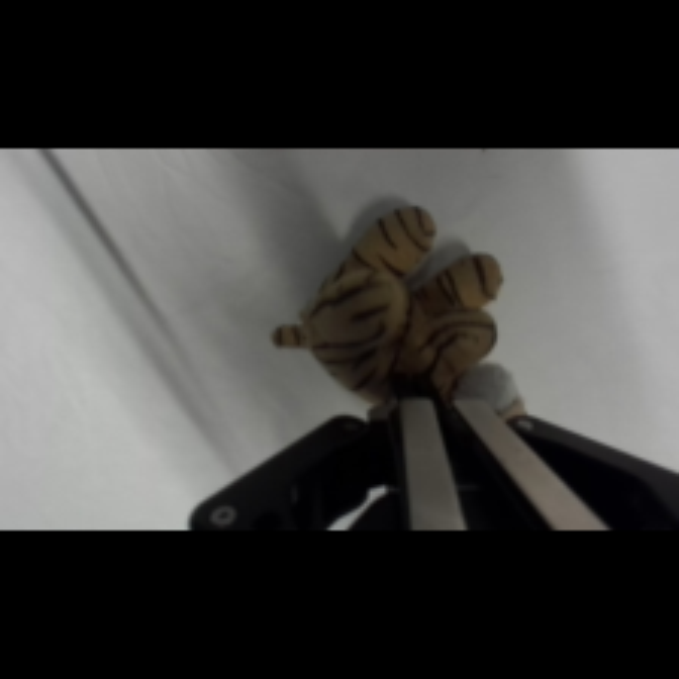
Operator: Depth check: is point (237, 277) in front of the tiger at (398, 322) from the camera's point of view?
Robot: nope
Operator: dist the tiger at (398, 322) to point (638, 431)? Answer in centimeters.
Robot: about 19.9 centimeters
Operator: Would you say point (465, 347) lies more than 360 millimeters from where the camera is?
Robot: nope
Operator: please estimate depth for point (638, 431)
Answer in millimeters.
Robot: about 238 millimeters
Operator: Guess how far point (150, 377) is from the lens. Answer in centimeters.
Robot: about 21.1 centimeters
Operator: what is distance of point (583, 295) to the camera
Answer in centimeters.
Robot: about 21.2 centimeters
